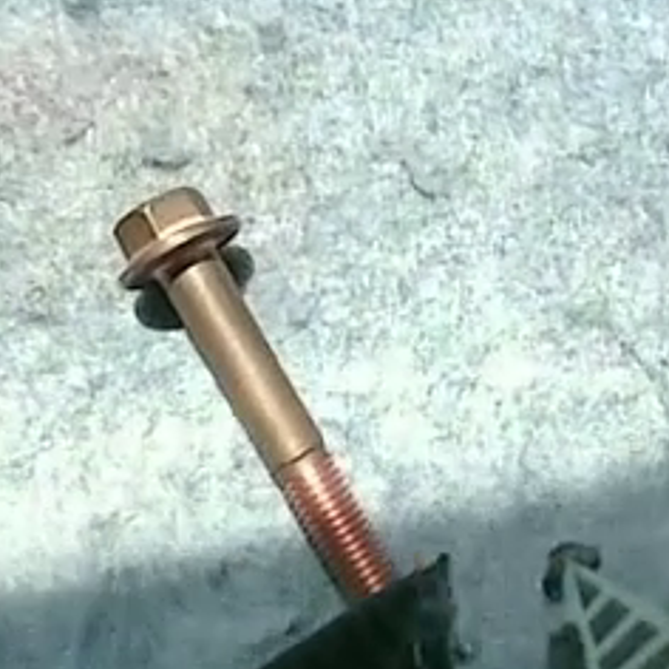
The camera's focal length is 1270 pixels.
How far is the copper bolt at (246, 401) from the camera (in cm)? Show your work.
Physical span ~ 6.0 cm
Edges: (156, 199), (317, 558)
Span in the image = sqrt((317 - 156)**2 + (558 - 199)**2) = 393 px
Distance = focal length * physical span / span in the image = 1270 * 6.0 / 393 = 19.4 cm
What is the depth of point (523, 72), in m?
0.227
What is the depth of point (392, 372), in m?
0.211
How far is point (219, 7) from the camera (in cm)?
21.8
